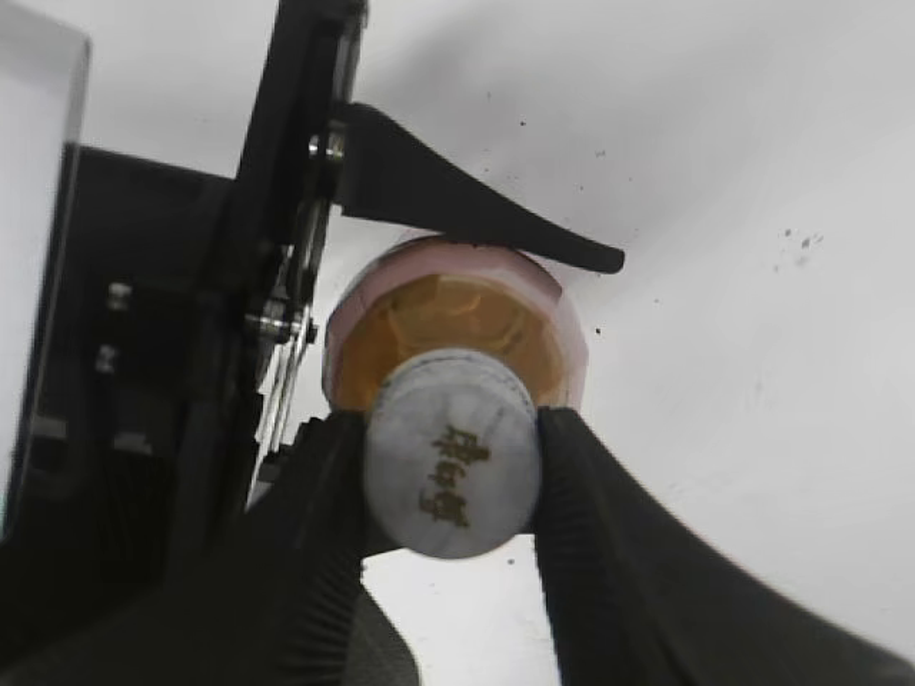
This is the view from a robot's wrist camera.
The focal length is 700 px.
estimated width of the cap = 2.5 cm
